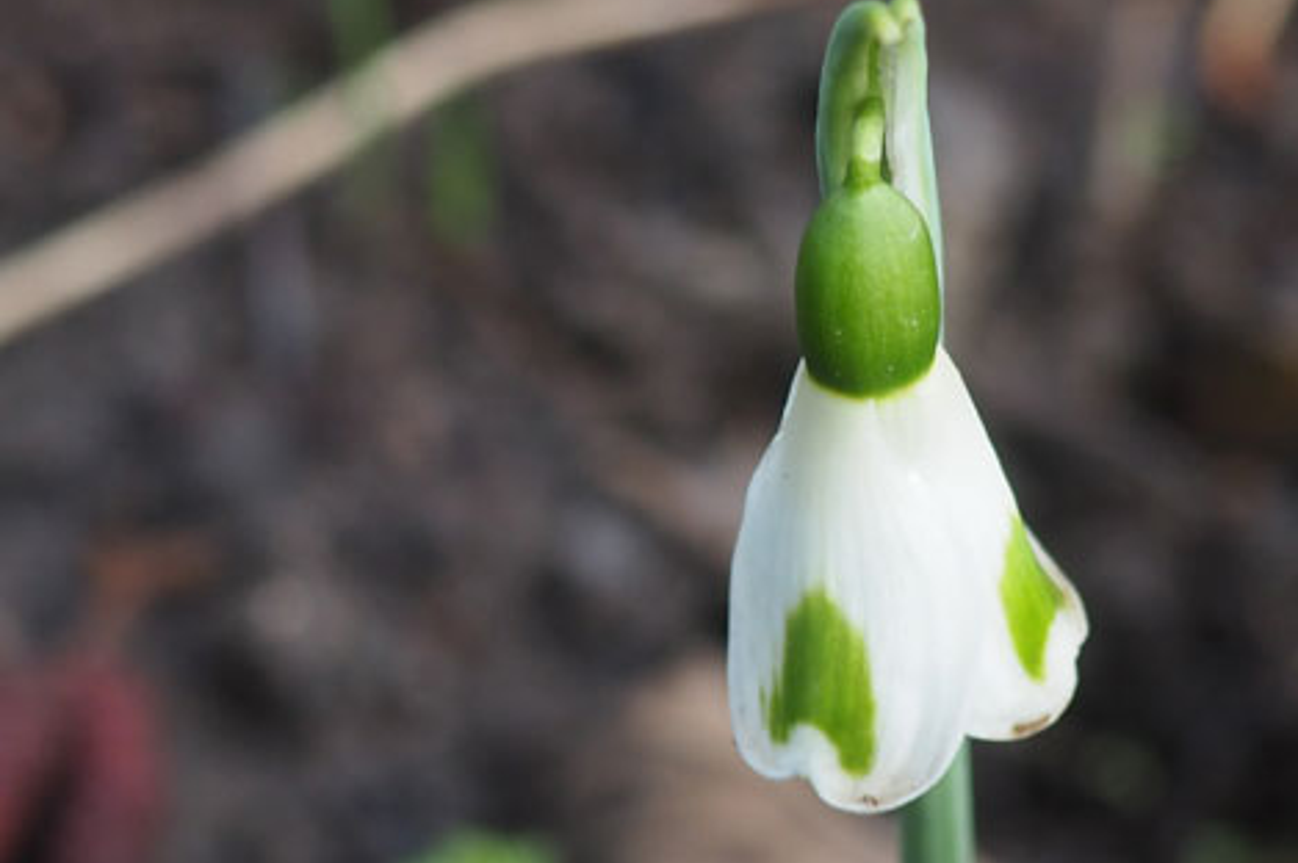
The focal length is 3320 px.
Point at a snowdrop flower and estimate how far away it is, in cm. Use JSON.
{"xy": [884, 537], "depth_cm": 17.0}
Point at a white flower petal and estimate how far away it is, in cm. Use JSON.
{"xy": [845, 612], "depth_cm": 17.0}
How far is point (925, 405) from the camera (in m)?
0.170
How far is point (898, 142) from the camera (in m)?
0.173
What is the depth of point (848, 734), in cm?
17.1
